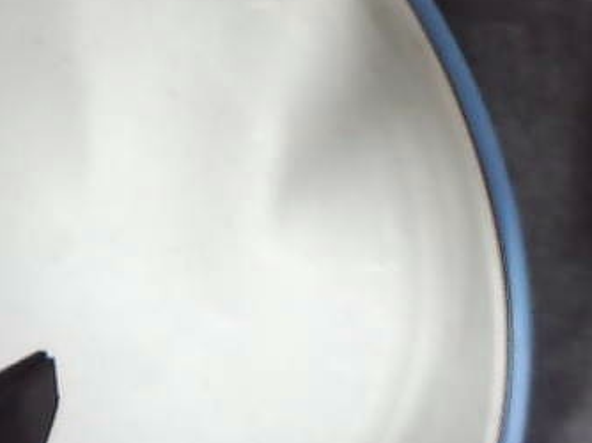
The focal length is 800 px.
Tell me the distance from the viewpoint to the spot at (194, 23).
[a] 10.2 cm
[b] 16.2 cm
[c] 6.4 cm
[b]
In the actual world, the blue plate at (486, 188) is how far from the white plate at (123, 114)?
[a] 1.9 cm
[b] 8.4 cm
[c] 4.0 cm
[b]
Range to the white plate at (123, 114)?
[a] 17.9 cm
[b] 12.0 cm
[a]
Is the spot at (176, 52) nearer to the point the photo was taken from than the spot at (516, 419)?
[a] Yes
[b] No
[b]
